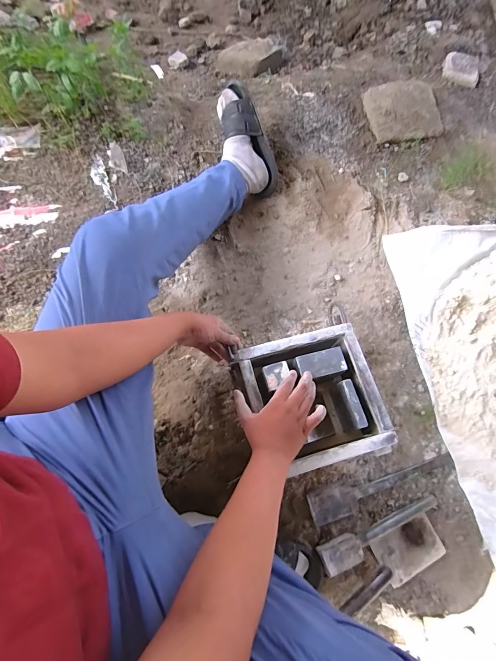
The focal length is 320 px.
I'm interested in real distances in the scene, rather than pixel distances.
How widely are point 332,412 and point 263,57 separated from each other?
4.470 feet

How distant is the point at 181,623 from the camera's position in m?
0.272

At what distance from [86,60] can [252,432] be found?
1.042 meters

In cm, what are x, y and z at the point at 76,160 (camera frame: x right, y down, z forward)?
(-46.6, -46.1, 87.7)

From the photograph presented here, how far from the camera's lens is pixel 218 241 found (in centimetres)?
86.8

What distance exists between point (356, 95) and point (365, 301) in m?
0.690

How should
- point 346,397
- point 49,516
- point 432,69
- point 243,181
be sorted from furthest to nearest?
point 432,69, point 243,181, point 346,397, point 49,516

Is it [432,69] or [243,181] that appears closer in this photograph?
[243,181]

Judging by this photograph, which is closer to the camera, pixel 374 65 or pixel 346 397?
pixel 346 397

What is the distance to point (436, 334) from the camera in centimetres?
76.9

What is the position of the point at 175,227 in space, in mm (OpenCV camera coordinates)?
(-146, -207, 654)

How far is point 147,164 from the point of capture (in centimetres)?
89.8

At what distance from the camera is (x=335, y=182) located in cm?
92.1

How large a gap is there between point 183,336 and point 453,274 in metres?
0.676

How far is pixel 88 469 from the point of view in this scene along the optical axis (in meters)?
0.391

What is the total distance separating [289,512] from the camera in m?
0.652

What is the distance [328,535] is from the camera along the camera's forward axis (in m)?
0.637

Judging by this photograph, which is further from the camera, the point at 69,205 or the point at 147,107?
the point at 147,107

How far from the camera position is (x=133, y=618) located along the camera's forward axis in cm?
31.3

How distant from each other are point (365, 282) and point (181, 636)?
77.1 centimetres

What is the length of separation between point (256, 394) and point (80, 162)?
783 mm

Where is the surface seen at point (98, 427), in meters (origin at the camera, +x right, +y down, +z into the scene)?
(-0.194, 0.126, 0.419)

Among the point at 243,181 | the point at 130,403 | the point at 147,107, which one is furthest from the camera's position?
the point at 147,107
